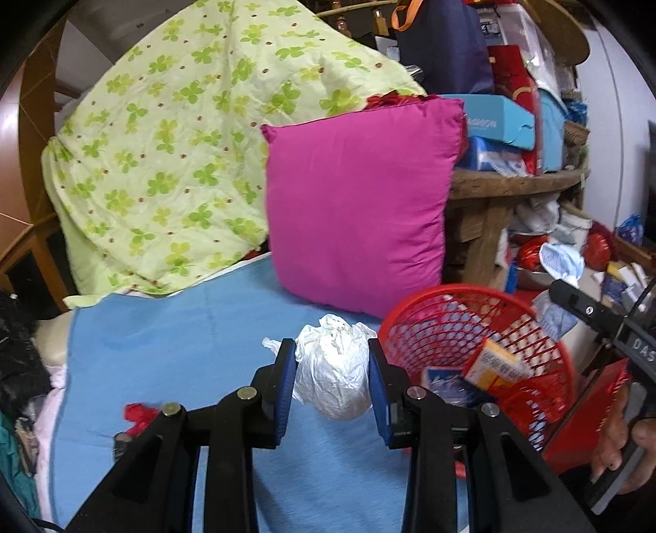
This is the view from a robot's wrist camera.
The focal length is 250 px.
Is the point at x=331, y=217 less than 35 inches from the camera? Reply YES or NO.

YES.

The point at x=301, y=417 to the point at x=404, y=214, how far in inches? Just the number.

12.4

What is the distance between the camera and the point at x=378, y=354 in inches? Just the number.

4.2

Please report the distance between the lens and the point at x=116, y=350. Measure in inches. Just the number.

18.1

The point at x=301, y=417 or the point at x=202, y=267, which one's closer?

point at x=301, y=417

